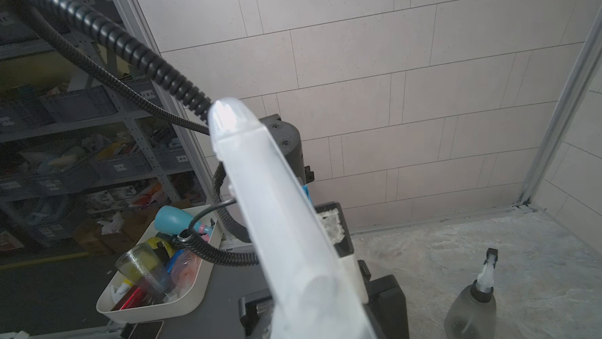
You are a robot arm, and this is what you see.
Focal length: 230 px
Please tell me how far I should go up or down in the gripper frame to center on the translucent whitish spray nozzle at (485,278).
down: 229 mm
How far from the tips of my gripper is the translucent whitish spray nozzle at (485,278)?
440 mm
